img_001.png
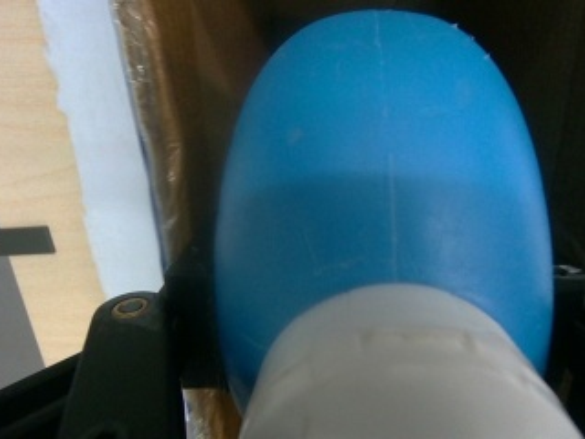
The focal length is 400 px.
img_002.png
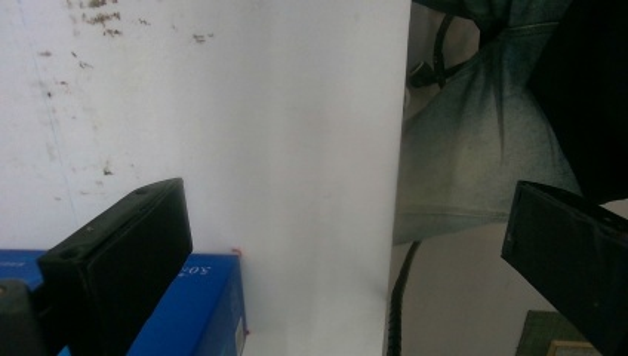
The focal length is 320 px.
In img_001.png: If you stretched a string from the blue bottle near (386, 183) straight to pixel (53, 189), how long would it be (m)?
About 0.289 metres
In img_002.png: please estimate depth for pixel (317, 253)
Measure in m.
About 0.303 metres
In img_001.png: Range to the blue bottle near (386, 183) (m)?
About 0.063 metres
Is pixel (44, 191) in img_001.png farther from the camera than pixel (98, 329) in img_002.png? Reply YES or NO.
YES
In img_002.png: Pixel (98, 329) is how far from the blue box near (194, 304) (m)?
About 0.201 metres
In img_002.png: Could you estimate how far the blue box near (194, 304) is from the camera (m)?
About 0.242 metres
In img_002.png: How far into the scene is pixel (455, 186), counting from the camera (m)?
About 0.393 metres
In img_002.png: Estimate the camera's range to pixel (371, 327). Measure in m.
About 0.328 metres
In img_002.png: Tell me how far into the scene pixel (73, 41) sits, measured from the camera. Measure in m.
About 0.251 metres
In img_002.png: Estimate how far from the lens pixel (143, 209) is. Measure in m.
About 0.074 metres
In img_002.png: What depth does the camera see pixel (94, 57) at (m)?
About 0.255 metres
